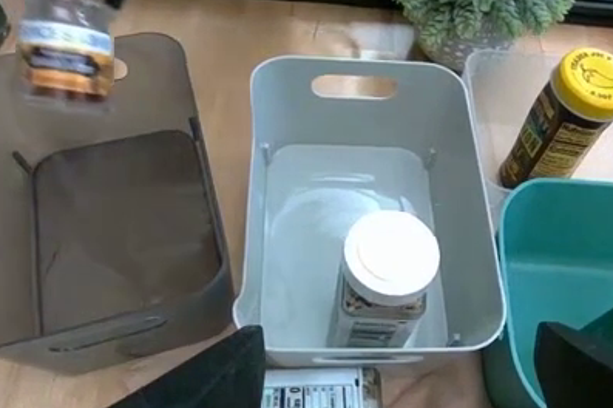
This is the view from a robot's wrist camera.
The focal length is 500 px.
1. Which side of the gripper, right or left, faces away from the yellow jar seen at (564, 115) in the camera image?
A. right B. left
B
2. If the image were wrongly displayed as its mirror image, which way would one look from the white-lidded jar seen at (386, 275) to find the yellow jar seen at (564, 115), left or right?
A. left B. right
A
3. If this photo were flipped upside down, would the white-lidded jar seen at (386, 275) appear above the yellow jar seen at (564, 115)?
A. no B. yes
B
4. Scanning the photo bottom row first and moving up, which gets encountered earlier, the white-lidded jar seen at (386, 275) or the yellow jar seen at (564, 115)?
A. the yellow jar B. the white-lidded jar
B
